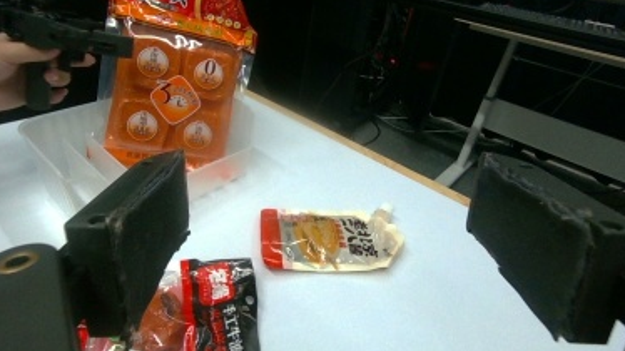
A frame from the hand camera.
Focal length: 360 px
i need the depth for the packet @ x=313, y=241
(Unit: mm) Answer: 387 millimetres
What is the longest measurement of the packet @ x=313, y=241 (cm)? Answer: 16 centimetres
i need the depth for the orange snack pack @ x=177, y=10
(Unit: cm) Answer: 45 centimetres
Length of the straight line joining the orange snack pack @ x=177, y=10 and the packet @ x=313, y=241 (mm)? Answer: 323 millimetres
